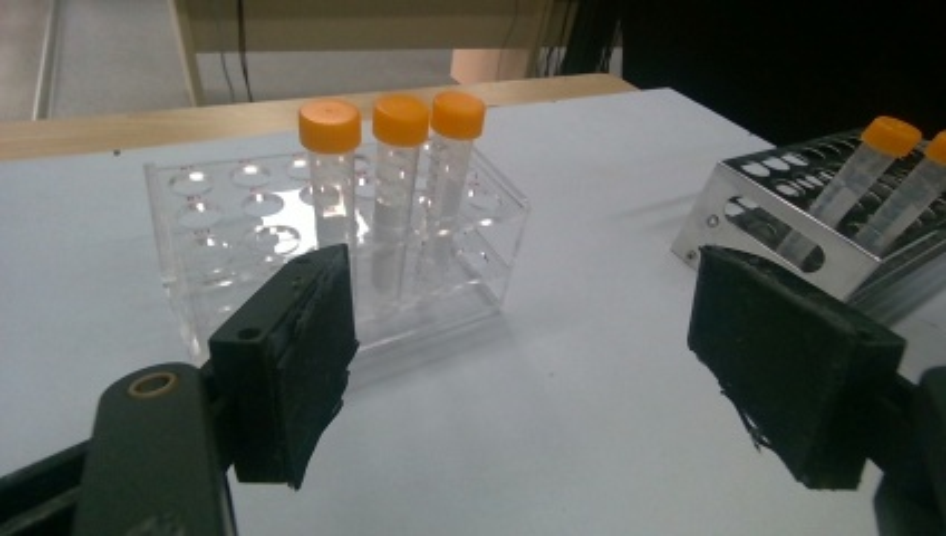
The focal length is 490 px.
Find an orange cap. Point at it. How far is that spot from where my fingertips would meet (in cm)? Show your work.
Where the fingertips would meet: pixel (515, 276), depth ≈ 11.2 cm
Orange cap: pixel (329, 117), depth ≈ 16.3 cm
Ahead = object depth - fingertip depth = 16.3 - 11.2 = 5.1 cm
Right of the fingertips ≈ -5.8 cm
Down from the fingertips ≈ -5.3 cm
Straight-line distance = √(ahead² + right² + down²) = √(5.1² + (-5.8)² + (-5.3)²) = 9.4 cm
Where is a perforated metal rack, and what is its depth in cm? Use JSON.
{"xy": [764, 184], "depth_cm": 28.7}
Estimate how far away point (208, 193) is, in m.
0.20
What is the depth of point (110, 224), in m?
0.28
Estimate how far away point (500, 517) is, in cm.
19.2
